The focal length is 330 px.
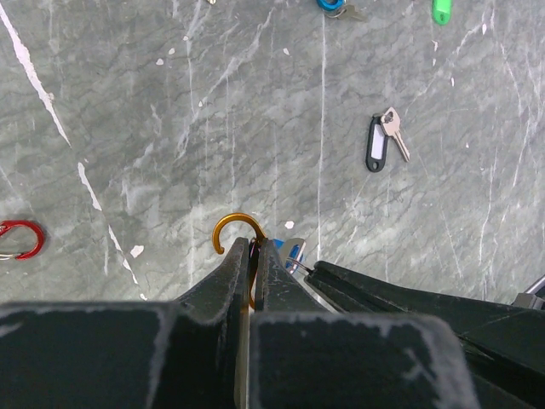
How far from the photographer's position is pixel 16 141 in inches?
7.20

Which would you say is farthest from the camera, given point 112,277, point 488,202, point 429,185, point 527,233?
point 527,233

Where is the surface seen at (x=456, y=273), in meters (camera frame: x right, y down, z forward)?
(0.198, 0.071, 0.356)

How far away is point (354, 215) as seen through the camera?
0.289 meters

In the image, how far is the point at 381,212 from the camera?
0.302 meters

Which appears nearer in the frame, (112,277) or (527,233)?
(112,277)

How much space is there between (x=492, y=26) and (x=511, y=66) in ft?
0.169

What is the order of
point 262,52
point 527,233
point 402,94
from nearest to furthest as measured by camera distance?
point 262,52
point 402,94
point 527,233

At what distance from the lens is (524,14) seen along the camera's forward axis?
0.372 metres

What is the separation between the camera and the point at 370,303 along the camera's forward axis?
12.7 cm

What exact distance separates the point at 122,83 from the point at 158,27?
44mm

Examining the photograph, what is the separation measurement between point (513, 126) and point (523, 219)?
114 mm

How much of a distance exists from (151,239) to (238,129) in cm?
9.6

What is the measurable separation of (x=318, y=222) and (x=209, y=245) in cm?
9.2

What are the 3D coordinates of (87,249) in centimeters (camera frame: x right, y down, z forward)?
(-11.3, 2.6, 20.2)

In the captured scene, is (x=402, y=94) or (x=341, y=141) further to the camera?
(x=402, y=94)

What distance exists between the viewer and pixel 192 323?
45 mm

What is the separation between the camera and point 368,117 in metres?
0.287

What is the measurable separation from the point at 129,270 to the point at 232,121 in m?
0.121

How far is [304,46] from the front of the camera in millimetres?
255

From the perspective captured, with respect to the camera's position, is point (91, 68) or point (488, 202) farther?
point (488, 202)

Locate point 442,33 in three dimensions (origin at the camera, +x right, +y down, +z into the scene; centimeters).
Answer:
(16.5, -16.7, 31.8)

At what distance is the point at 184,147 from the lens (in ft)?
0.730
